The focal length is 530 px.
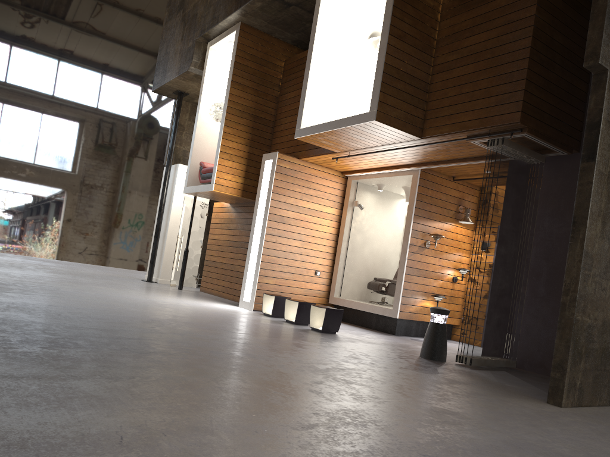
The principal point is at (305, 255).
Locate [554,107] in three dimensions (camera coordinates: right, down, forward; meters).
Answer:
(3.20, -1.90, 6.78)

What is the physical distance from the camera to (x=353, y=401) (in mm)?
3812

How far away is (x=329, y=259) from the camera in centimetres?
1096

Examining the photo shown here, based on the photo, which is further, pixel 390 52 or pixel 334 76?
pixel 334 76

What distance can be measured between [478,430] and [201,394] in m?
1.86

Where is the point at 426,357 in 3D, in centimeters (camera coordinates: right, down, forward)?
(159, 135, 690)

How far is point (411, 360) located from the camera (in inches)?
258

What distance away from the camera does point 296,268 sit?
10511 mm

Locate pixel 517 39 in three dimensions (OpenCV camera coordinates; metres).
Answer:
(2.65, -2.69, 6.59)

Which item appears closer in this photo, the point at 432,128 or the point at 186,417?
the point at 186,417

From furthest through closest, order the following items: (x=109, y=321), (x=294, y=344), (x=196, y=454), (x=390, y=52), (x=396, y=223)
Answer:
(x=396, y=223), (x=390, y=52), (x=294, y=344), (x=109, y=321), (x=196, y=454)

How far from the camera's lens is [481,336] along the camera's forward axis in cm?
680

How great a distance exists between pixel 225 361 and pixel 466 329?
11.8 feet

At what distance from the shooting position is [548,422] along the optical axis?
4145mm

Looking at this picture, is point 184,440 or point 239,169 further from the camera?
point 239,169

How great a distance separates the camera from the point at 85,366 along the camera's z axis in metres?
3.62

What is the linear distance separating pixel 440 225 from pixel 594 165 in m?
4.86

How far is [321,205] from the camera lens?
10760 mm

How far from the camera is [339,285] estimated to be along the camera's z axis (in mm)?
10926

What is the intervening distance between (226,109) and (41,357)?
796 centimetres

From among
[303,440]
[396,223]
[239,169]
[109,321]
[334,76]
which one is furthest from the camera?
[396,223]

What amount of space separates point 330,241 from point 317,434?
8.17 meters

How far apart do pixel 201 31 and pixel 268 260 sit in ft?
18.5
